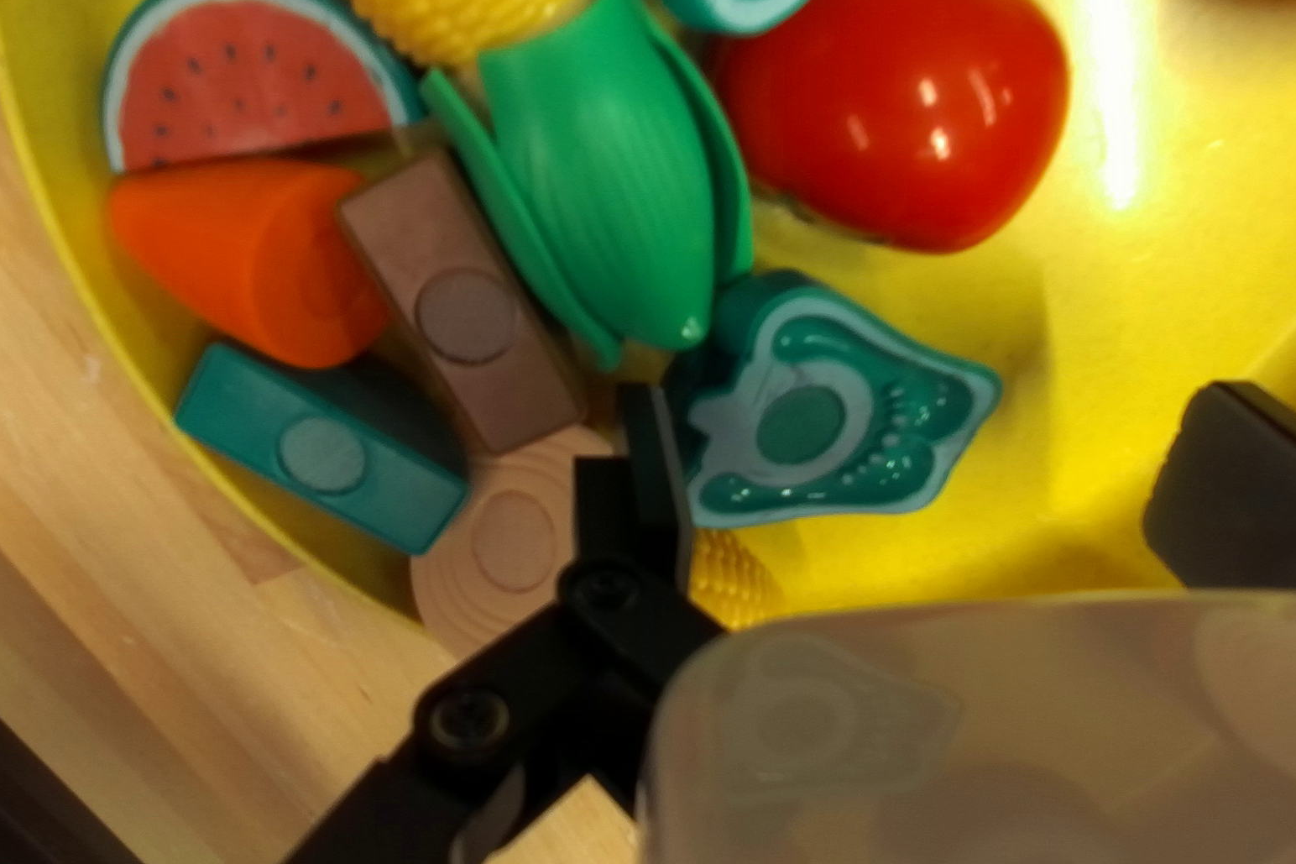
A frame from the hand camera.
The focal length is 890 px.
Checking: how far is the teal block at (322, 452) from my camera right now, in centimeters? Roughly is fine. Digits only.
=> 16
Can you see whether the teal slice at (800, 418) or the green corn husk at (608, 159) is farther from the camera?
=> teal slice
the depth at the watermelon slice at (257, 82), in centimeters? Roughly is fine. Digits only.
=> 13
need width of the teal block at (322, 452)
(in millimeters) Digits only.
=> 28
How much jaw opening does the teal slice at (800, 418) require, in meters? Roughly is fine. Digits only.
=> 0.06
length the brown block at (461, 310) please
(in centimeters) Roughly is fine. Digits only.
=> 5
